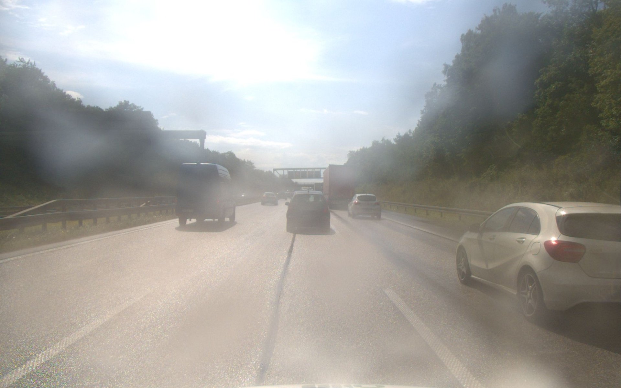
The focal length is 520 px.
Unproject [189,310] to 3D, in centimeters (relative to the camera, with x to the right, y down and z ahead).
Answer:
(-164, 148, 676)

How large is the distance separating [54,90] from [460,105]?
58812 mm

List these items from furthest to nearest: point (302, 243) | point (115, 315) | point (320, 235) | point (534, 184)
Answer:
point (534, 184) > point (320, 235) > point (302, 243) > point (115, 315)

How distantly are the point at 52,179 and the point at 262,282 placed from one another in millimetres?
72794

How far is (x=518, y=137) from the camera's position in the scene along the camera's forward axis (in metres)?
37.3

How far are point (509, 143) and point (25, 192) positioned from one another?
55.4m

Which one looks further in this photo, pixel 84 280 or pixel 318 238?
pixel 318 238

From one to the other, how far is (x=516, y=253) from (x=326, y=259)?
233 inches

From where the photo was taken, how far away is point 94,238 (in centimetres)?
1686

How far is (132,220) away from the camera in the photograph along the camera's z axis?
23.9 metres

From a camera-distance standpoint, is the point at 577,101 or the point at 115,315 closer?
the point at 115,315

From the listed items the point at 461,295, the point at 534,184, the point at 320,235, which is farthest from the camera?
the point at 534,184

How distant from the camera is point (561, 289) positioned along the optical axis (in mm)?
5759

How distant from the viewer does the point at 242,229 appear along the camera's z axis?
70.2 ft

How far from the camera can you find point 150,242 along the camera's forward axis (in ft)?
51.8

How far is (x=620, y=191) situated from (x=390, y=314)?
63.1ft

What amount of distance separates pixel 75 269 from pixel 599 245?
29.2ft

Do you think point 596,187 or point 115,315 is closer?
point 115,315

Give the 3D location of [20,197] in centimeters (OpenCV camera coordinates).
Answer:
(-3345, 74, 5913)

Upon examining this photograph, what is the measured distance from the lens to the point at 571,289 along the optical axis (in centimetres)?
552

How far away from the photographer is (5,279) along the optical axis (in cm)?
903

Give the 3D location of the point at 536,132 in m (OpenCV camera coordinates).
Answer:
(13.42, -3.40, 31.71)

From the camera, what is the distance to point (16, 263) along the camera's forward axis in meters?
10.7
